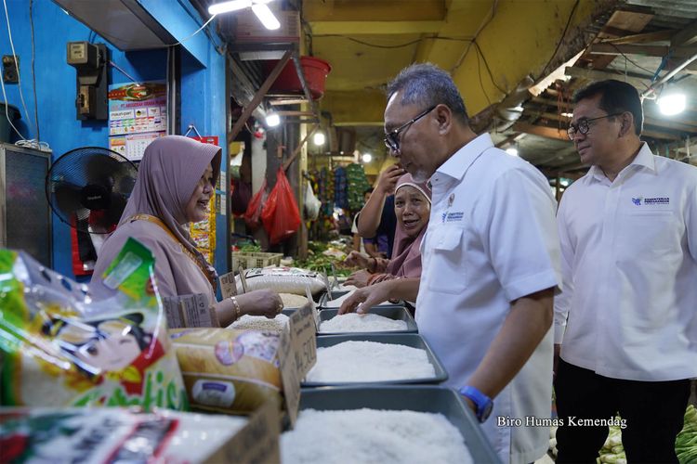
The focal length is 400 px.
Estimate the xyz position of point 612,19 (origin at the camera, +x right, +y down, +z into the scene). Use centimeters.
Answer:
(207, -166, 317)

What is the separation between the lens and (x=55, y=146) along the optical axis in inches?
136

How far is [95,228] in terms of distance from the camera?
271 centimetres

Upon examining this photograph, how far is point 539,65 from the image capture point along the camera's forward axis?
4.60m

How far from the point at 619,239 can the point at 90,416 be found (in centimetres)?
221

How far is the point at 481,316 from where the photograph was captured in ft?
4.12

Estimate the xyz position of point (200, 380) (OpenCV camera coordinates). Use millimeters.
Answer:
(-278, 278, 759)

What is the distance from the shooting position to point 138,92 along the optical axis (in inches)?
134

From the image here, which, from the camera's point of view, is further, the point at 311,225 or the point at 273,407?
the point at 311,225

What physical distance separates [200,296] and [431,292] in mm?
752

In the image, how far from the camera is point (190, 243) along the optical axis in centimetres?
190

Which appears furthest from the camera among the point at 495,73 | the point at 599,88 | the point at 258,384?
the point at 495,73

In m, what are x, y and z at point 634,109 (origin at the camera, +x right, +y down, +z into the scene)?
(1.45, -0.62, 2.05)

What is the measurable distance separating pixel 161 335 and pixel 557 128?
7368 millimetres

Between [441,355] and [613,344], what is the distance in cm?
112

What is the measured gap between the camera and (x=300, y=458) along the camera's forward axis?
0.71 meters

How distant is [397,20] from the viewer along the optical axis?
6.12 metres

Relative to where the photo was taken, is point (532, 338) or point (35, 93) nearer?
point (532, 338)

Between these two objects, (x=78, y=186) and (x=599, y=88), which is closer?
(x=599, y=88)

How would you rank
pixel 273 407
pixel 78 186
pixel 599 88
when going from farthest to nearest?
pixel 78 186 > pixel 599 88 > pixel 273 407

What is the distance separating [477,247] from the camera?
4.07ft

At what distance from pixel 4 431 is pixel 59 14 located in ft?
13.9

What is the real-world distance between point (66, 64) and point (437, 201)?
364 centimetres
